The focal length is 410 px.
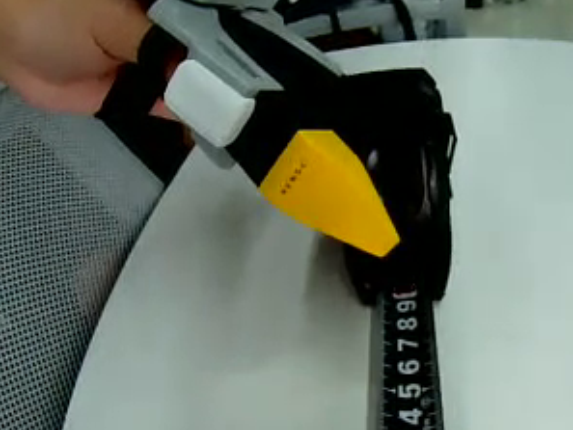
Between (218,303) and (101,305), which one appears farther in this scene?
(101,305)

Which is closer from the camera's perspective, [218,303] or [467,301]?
[467,301]

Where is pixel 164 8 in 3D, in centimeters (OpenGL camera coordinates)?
(-5.9, 9.0, -15.9)

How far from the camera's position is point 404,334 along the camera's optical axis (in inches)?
5.88

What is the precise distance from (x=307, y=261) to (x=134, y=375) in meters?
0.113

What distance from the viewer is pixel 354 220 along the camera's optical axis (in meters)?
0.151

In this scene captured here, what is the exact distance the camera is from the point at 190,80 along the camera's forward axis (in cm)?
15.1

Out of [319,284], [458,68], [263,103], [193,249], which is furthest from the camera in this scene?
[458,68]

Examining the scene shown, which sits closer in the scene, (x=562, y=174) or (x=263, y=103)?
(x=263, y=103)

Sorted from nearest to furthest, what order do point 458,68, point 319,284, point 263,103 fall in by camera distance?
point 263,103 → point 319,284 → point 458,68

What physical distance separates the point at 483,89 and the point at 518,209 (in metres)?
0.176

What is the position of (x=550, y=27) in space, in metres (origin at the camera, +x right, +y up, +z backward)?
(1.754, 1.488, -2.315)

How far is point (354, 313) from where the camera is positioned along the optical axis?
0.599ft

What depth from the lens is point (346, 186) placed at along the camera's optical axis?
14.5cm

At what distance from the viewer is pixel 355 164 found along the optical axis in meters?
0.153

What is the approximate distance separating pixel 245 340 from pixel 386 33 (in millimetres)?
1001

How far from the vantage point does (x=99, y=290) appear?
277 millimetres

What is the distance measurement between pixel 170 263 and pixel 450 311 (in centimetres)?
17.7

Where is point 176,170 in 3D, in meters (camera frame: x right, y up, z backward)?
(-0.101, 0.042, -0.363)

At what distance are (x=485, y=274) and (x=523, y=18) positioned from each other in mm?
3281

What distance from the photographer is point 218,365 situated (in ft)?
0.597

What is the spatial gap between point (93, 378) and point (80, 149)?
17.5 cm

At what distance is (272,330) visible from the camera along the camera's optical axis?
18.8 centimetres
